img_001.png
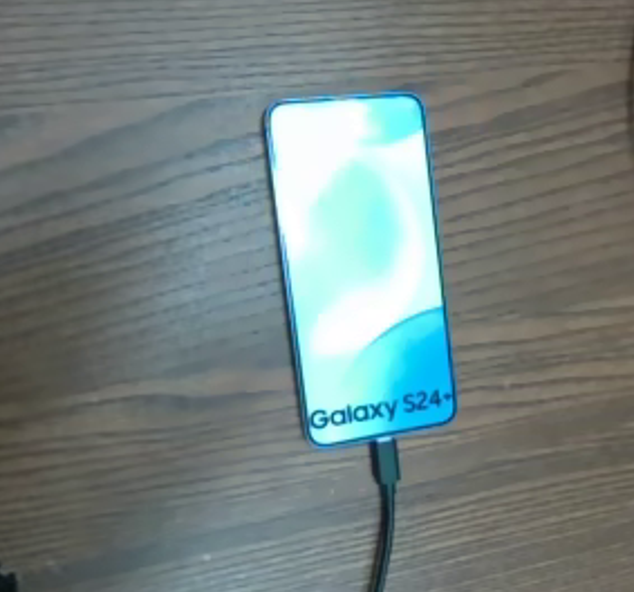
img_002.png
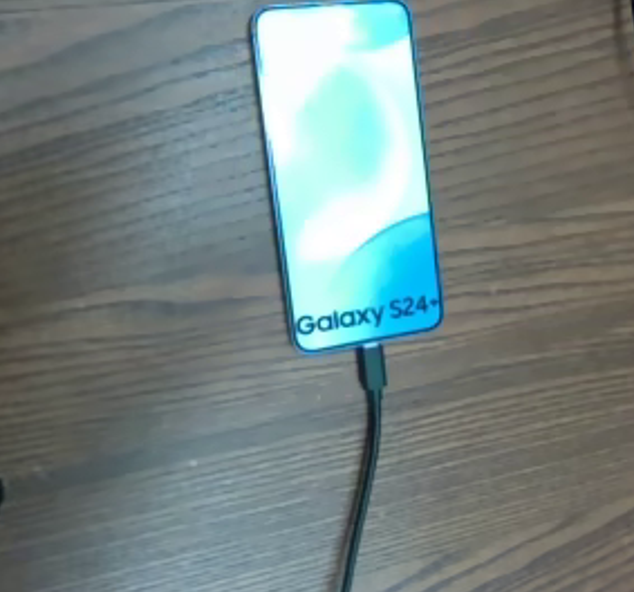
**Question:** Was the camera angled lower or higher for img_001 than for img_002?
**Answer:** higher

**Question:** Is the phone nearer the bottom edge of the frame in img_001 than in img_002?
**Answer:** yes

